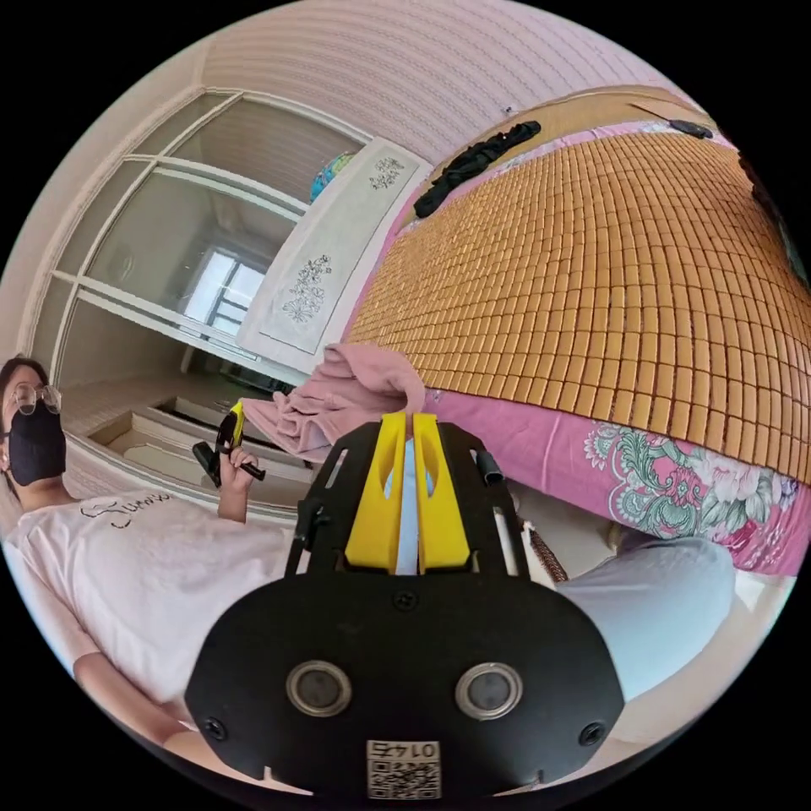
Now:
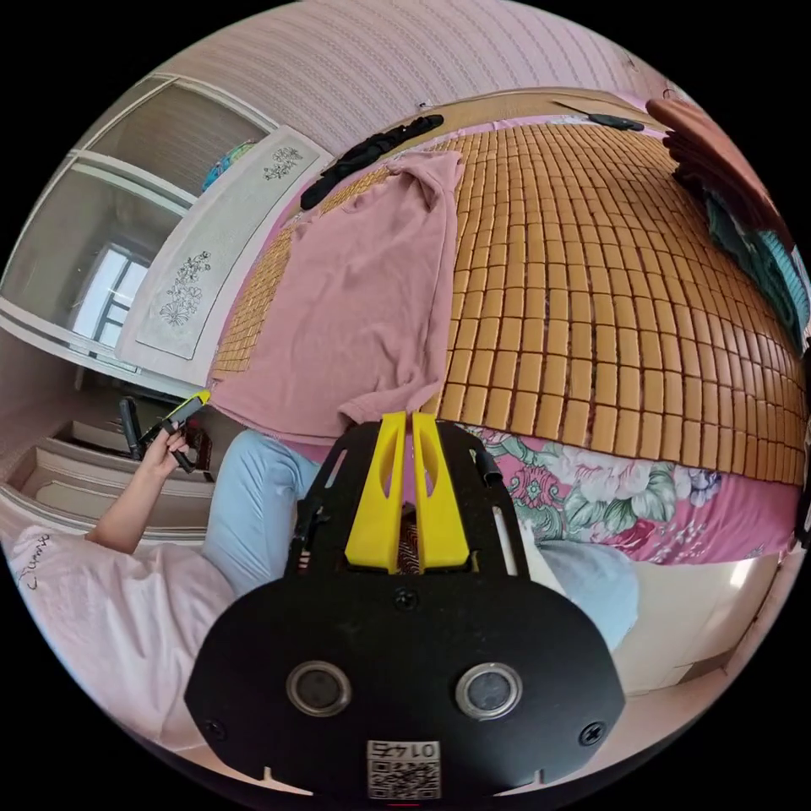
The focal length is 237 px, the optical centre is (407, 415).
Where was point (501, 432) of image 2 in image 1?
[661, 436]
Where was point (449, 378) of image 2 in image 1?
[619, 385]
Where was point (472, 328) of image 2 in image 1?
[635, 342]
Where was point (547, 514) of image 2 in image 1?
[688, 512]
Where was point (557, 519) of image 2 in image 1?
[694, 517]
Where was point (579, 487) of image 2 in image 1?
[714, 487]
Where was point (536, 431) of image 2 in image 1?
[688, 436]
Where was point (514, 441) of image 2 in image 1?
[671, 444]
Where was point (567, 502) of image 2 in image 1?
[704, 501]
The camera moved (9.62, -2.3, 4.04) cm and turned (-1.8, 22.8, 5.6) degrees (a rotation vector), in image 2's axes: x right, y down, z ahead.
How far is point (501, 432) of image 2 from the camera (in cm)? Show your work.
Same point in image 1: (661, 436)
Lens distortion: too large to triangulate
Depth ≈ 21.0 cm
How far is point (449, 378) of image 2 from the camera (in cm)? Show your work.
Same point in image 1: (619, 385)
Lens distortion: too large to triangulate
Depth ≈ 24.3 cm
